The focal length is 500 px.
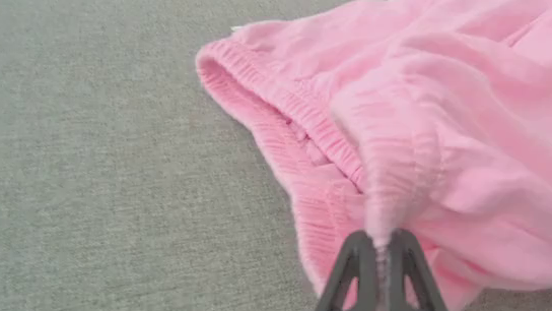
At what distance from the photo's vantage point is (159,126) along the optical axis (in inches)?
9.38

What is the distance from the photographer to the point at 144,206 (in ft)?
0.670

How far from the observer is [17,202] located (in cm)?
20.8

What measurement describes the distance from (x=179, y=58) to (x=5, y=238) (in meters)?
0.124

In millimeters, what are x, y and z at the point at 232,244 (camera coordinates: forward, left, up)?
(192, 15, -33)

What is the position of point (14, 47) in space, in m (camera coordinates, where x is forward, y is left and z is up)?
(0.289, 0.129, 0.054)

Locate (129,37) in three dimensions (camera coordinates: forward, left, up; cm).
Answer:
(29.8, 7.7, 6.3)

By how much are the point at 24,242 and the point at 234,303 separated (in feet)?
0.251

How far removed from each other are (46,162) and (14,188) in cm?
1.5

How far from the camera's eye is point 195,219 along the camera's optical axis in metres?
0.199

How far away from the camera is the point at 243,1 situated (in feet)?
1.119

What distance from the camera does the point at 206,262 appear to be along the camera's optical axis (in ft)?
0.611

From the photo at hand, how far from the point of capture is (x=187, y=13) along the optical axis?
32.3cm

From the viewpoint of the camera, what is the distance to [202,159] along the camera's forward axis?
0.223 meters

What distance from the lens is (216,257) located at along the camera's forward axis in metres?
0.187

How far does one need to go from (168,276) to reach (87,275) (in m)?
0.026
